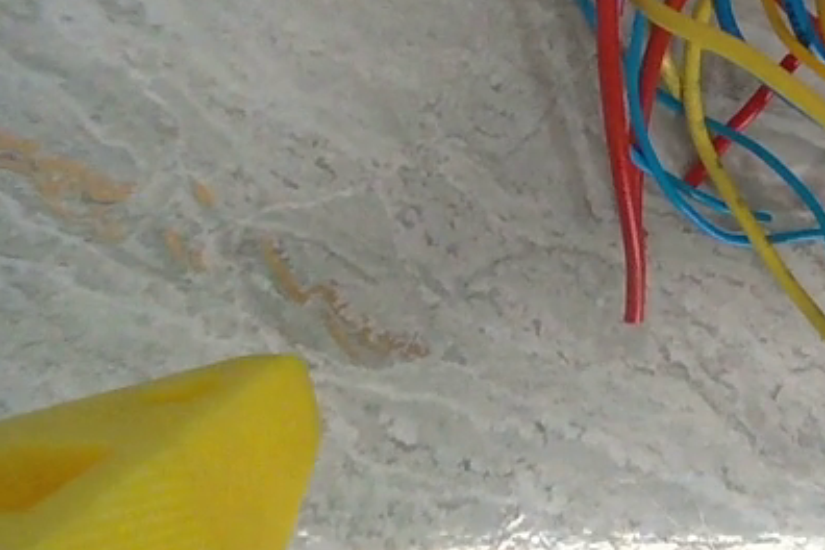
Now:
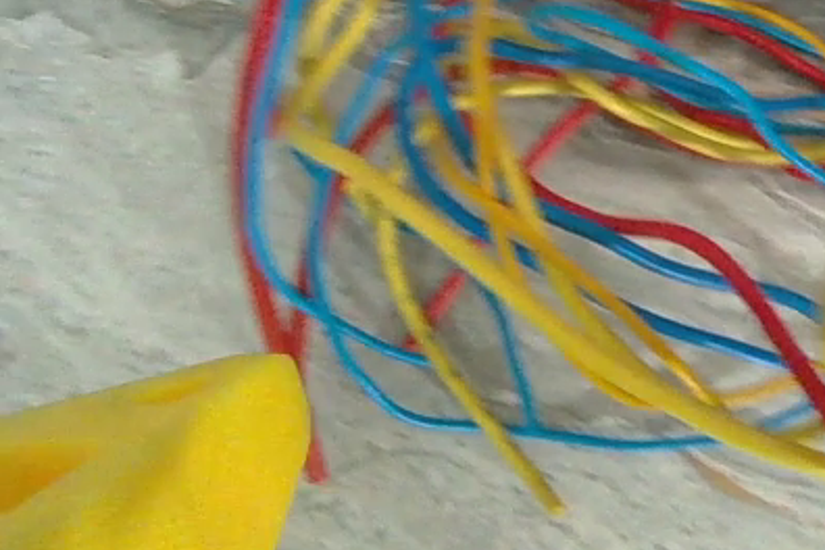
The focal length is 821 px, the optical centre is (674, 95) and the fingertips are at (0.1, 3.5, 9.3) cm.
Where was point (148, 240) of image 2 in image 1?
[300, 23]
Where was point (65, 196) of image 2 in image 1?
out of view
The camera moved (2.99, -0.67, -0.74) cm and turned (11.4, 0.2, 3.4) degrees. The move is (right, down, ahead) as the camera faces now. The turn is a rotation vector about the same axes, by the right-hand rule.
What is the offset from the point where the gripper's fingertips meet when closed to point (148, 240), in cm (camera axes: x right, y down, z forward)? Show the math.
Same point in image 1: (300, 23)
Lens distortion: small
With the camera's turn undone = (300, 23) rotated by (-11.4, -0.2, -3.4) degrees = (296, 209)
Shift in x = 296 - 148 = 148 px
Pixels from centre = 296 - 674 = -378 px
Depth = (focal length * move right - pixels from centre * move ahead) / shift = (821 * 2.99 - (-378) * (-0.74)) / 148 = (2454.79 - 279.72) / 148 = 2175.07 / 148 = 14.7 cm
Right of the camera = (x - centre x) * depth / focal length = (148 - 674) * 14.7 / 821 = -9.4 cm
Down from the camera = (y - centre y) * depth / focal length = (240 - 95) * 14.7 / 821 = 2.6 cm
From the fingertips = (right, down, depth) - fingertips = (-9.4, 2.6, 14.7) - (0.1, 3.5, 9.3) = (-9.5, -0.9, 5.4) cm
Between the fingers? no
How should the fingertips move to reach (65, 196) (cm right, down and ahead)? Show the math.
Same point in image 1: out of view, so can't triangulate
Depth by eye ≈ 14.3 cm
Right of the camera ≈ -10.8 cm
Down from the camera ≈ 1.8 cm
From the fingertips = (right, down, depth) - fingertips = (-10.8, 1.8, 14.3) - (0.1, 3.5, 9.3) = (-10.9, -1.7, 5.0) cm
Between the fingers? no
